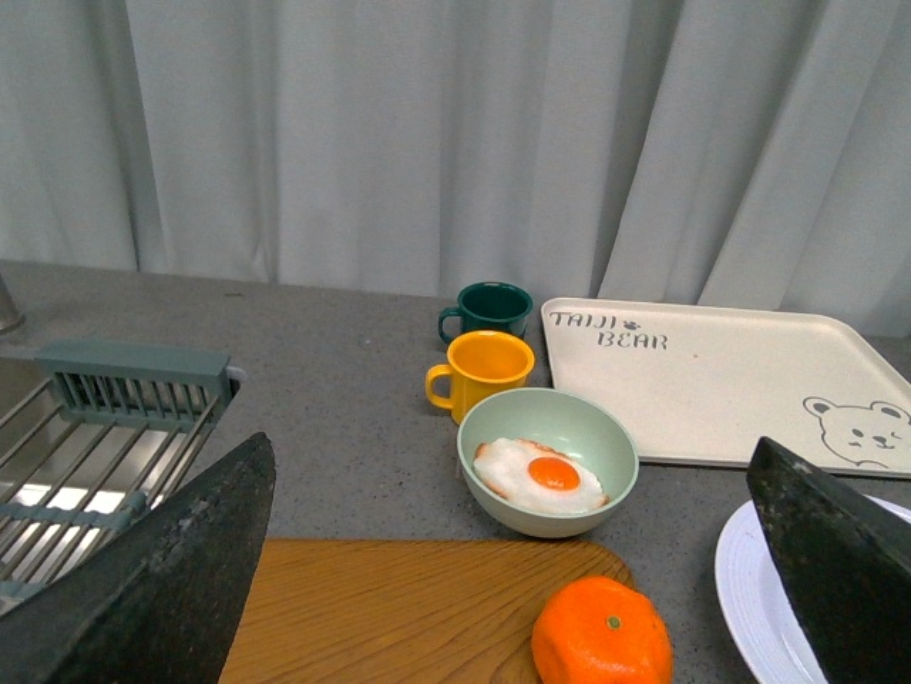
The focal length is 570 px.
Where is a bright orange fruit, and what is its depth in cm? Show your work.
Location: (601, 630)
Opposite edges: (533, 629), (665, 629)
Apparent size = 665 - 533 = 132 px
Physical size ≈ 7.0 cm
Distance = focal length * physical size / apparent size = 570 * 7.0 / 132 = 30.2 cm
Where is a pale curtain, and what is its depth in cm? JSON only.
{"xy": [429, 128], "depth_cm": 60.5}
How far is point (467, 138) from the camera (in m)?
0.622
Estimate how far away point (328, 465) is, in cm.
47.3
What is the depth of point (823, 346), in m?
0.667
